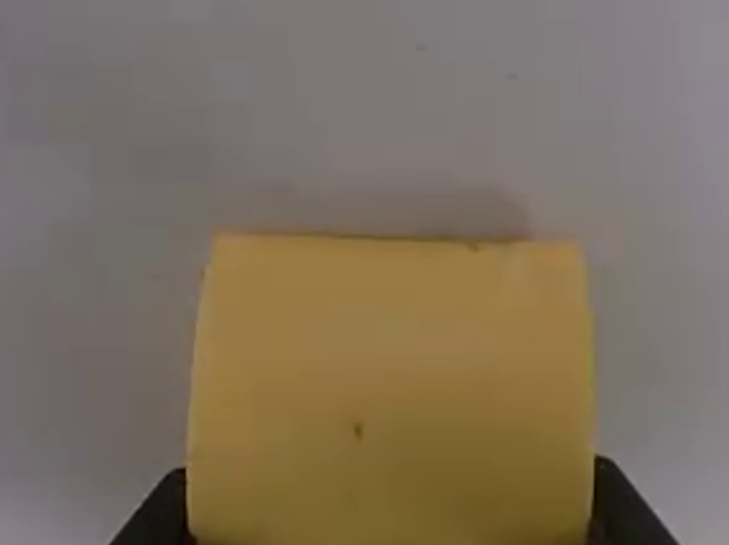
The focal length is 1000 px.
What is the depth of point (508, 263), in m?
0.085
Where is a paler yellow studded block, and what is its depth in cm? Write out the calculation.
Pixel: (393, 408)
Opposite edges: (189, 494), (590, 494)
Size in the image = 590 - 189 = 401 px
Actual size ≈ 3.2 cm
Distance = focal length · actual size / size in the image = 1000 · 3.2 / 401 = 8.0 cm
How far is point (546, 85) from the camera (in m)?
0.083
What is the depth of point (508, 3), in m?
0.080
